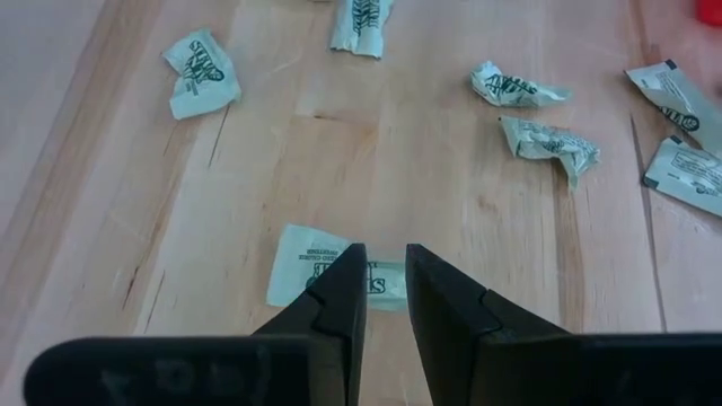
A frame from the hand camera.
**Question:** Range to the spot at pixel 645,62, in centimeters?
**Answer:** From where the picture was taken, the spot at pixel 645,62 is about 20.3 cm away.

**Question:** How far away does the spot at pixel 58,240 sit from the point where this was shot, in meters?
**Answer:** The spot at pixel 58,240 has a depth from the camera of 0.163 m.

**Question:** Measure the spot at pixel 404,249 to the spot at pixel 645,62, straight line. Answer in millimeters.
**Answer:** The 3D distance between the spot at pixel 404,249 and the spot at pixel 645,62 comes to 176 mm.

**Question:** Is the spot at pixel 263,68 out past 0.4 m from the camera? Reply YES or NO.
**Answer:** NO

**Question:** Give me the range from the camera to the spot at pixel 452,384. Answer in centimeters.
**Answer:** The camera is separated from the spot at pixel 452,384 by 7.0 cm.

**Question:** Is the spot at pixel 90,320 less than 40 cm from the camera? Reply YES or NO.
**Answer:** YES

